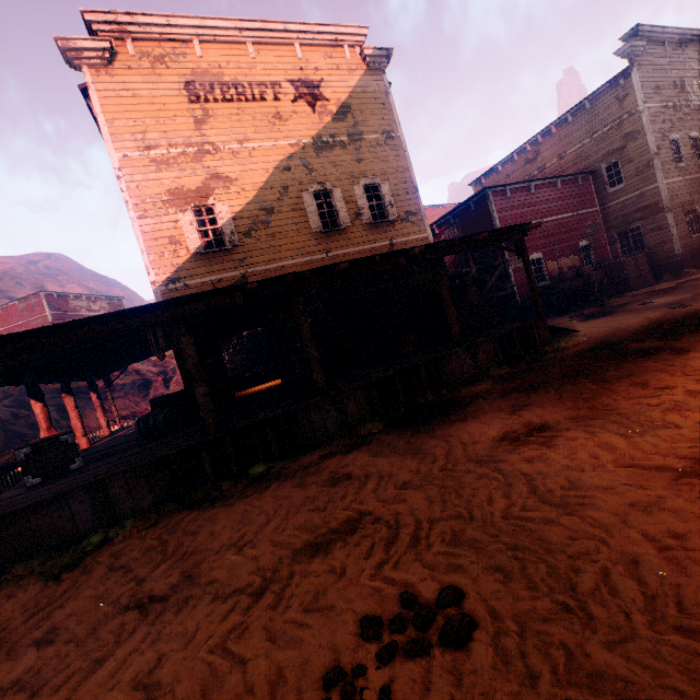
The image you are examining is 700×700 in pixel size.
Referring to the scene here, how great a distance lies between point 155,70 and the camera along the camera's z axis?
10648mm

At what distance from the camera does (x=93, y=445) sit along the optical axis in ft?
38.7

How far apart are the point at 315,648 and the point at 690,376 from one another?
6493mm

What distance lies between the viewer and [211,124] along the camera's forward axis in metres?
11.1

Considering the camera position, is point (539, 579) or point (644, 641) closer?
point (644, 641)

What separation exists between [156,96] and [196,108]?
3.61 ft

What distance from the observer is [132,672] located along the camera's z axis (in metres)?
2.87

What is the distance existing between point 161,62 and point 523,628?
1521 cm

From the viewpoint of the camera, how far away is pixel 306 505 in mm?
4934

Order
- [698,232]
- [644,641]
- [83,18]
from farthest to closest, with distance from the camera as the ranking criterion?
[698,232]
[83,18]
[644,641]

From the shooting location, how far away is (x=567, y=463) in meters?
4.01

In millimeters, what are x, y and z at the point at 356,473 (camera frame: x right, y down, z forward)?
(95, 1936, 5508)

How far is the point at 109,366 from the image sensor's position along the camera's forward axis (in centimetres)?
1478

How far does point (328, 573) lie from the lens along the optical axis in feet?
11.1

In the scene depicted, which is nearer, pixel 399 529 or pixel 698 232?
pixel 399 529

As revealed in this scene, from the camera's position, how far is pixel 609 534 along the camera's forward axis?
9.33ft

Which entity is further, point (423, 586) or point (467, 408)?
point (467, 408)

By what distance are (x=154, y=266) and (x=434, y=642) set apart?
1107 centimetres

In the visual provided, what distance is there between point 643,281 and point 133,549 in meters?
23.7

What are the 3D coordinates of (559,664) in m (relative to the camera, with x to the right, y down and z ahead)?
(1.20, 1.81, 2.01)

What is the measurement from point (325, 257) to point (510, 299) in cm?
900

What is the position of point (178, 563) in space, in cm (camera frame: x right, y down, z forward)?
(-215, 268, 439)

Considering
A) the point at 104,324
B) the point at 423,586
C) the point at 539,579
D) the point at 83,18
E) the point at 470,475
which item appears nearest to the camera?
the point at 539,579
